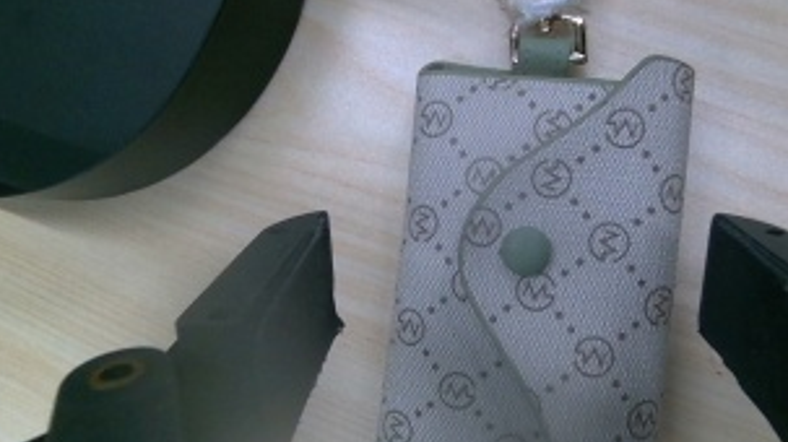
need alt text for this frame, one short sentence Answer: A patterned grey pouch lies on a light wood-look surface between two dark gripper fingers.
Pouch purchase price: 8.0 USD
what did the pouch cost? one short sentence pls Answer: The pouch cost 8.0 USD.
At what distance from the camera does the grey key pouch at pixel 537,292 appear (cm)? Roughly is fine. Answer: 12
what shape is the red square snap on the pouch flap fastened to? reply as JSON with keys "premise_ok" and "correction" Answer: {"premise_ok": false, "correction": "the snap on the flap is round and green, not red and square"}
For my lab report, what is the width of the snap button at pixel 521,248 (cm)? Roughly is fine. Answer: 1
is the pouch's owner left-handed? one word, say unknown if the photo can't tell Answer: Unknown
